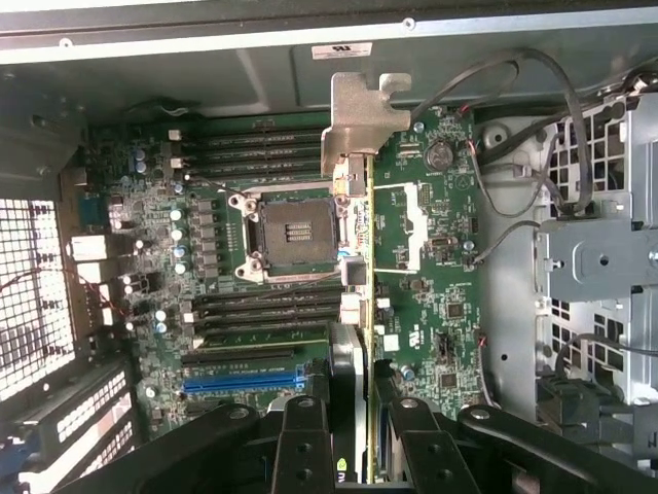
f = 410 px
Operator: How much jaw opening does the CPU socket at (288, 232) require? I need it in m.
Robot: Approximately 0.058 m.
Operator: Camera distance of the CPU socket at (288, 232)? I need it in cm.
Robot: Approximately 31.6 cm.
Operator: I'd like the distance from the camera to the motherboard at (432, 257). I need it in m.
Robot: Approximately 0.322 m.
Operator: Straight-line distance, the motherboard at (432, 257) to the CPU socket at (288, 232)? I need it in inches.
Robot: Approximately 4.6 in.
